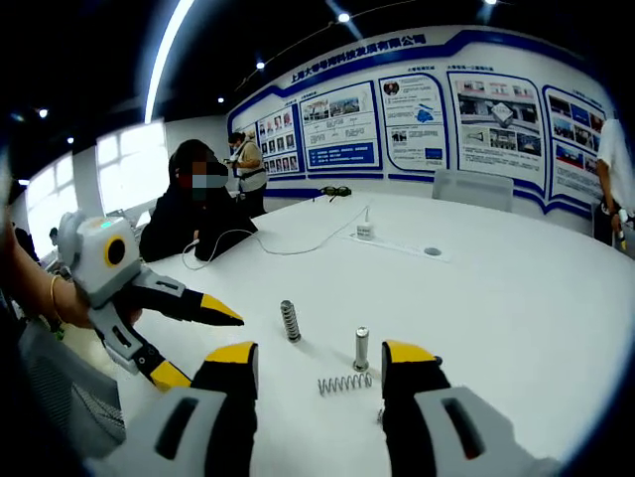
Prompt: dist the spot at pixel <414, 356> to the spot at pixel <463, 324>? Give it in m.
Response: Around 0.2 m, point to point.

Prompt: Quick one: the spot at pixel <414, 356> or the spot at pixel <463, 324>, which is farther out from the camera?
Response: the spot at pixel <463, 324>

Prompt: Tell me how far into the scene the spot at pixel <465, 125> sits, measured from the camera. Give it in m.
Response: 1.4 m from the camera.

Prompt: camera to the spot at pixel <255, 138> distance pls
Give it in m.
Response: Somewhere near 3.4 m.

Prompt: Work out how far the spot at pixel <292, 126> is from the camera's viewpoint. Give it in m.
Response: 2.8 m.

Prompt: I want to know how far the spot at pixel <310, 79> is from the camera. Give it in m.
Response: About 2.2 m.

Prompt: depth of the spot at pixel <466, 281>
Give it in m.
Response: The depth is 0.3 m.

